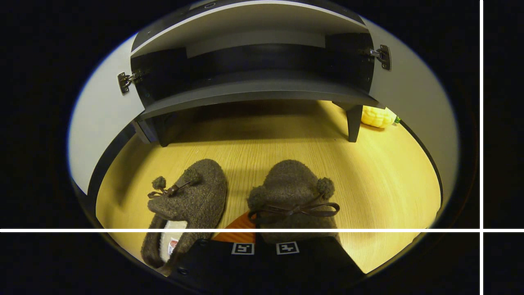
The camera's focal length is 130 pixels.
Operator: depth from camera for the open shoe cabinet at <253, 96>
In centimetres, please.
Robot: Approx. 16.3 centimetres
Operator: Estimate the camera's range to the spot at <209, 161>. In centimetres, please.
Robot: Approx. 17.8 centimetres
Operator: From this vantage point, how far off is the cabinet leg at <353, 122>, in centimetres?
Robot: Approx. 21.7 centimetres
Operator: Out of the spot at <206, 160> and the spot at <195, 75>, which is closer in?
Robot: The spot at <206, 160>
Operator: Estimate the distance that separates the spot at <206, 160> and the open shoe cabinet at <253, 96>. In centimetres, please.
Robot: Approx. 12.4 centimetres
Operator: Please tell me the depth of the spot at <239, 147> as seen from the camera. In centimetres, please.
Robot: Approx. 25.1 centimetres
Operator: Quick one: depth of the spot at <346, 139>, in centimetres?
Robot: Approx. 25.0 centimetres
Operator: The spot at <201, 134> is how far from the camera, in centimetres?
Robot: Approx. 29.7 centimetres
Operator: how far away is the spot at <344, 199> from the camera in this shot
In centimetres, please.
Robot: Approx. 15.3 centimetres
